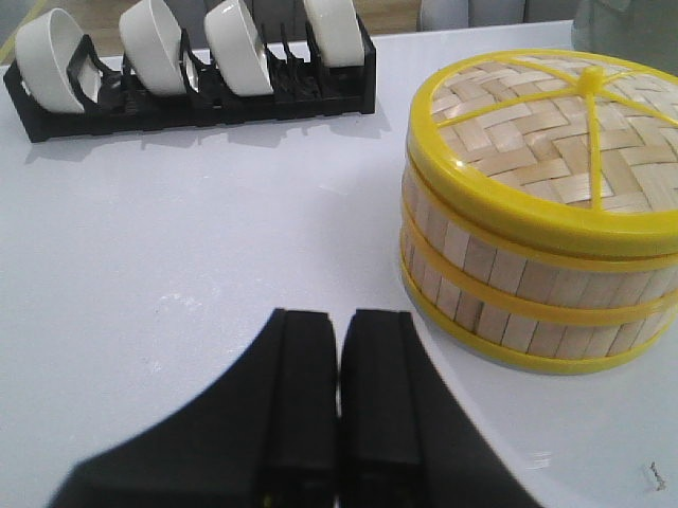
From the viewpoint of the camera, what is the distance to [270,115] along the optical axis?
2.061 feet

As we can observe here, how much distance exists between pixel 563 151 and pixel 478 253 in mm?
77

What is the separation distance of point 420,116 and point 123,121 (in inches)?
15.65

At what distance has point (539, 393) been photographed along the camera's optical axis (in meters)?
0.361

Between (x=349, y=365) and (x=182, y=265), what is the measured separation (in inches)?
15.11

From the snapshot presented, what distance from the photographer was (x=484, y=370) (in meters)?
0.374

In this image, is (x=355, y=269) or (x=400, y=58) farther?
(x=400, y=58)

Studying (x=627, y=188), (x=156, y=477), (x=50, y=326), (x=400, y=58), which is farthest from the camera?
(x=400, y=58)

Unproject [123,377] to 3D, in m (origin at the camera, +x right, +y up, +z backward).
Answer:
(-0.154, -0.105, -0.372)

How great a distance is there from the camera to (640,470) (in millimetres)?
321

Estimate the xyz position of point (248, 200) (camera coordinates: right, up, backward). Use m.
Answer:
(-0.092, 0.030, -0.524)

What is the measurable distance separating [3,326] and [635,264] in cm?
44.3

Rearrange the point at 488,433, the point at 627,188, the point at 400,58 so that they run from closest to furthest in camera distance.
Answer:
1. the point at 627,188
2. the point at 488,433
3. the point at 400,58

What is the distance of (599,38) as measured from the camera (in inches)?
26.42

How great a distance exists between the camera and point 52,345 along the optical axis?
0.394 m

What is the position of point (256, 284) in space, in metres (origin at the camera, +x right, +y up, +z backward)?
(-0.070, -0.045, -0.439)

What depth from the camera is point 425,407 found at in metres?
0.083

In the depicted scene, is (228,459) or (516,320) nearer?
(228,459)

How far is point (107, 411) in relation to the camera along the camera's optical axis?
353 mm

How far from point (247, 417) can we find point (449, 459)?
0.029 metres

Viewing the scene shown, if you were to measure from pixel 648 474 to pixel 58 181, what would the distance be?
570 millimetres

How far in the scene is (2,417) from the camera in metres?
0.350

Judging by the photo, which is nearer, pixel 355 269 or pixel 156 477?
pixel 156 477
